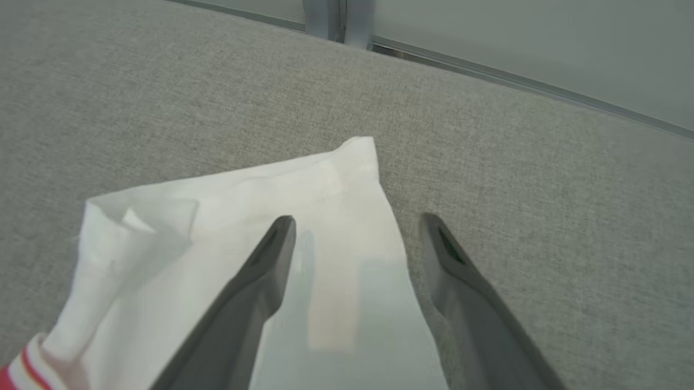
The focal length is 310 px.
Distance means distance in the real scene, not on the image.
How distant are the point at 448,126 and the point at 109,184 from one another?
0.569ft

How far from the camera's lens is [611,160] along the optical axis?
169mm

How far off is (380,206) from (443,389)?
3.13 inches

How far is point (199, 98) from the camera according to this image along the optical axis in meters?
0.168

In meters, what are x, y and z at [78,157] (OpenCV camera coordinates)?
(-0.132, -0.018, 0.148)

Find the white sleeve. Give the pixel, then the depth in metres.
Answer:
[225,212], 0.141 metres

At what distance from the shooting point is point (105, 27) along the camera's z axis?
0.624ft

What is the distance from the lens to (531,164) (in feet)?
0.539

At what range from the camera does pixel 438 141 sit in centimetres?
16.7

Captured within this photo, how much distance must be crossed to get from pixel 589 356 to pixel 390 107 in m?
0.148

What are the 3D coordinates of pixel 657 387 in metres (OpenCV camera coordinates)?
(0.132, 0.082, 0.123)

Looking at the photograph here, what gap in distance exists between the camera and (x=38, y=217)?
136 millimetres

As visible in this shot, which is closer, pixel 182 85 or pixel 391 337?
pixel 391 337

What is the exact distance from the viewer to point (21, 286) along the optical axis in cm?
12.5

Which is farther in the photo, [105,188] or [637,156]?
[637,156]

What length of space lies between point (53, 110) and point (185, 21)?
0.092 m

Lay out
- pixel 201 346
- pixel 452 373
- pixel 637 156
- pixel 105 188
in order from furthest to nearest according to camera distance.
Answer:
pixel 637 156, pixel 105 188, pixel 452 373, pixel 201 346

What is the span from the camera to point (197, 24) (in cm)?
19.4
